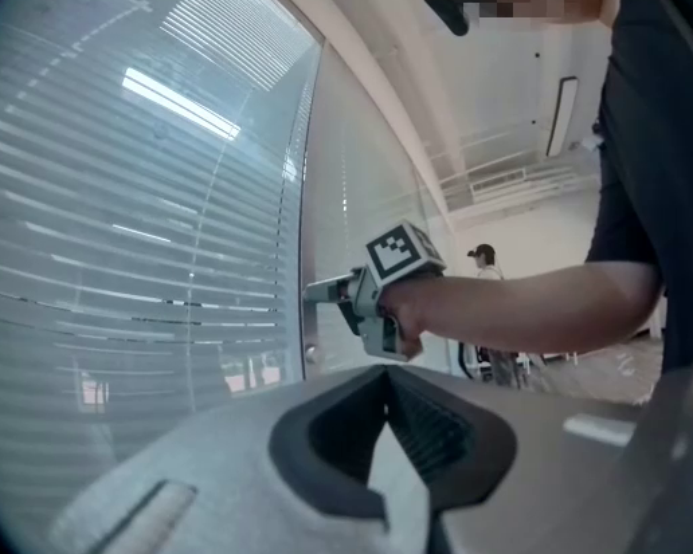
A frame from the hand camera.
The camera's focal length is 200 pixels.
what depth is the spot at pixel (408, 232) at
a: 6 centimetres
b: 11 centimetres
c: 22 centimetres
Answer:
c: 22 centimetres
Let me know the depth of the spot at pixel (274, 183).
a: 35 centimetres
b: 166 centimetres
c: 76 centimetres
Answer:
a: 35 centimetres
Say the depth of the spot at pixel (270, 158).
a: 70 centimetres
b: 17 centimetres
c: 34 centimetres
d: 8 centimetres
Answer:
c: 34 centimetres
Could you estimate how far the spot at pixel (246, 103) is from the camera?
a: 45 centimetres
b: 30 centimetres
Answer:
b: 30 centimetres
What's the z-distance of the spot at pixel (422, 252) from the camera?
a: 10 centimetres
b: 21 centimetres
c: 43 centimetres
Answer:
b: 21 centimetres
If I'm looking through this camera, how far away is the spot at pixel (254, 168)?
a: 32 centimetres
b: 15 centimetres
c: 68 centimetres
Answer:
a: 32 centimetres
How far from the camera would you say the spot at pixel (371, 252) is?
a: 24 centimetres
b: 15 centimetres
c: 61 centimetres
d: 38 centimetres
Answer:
a: 24 centimetres
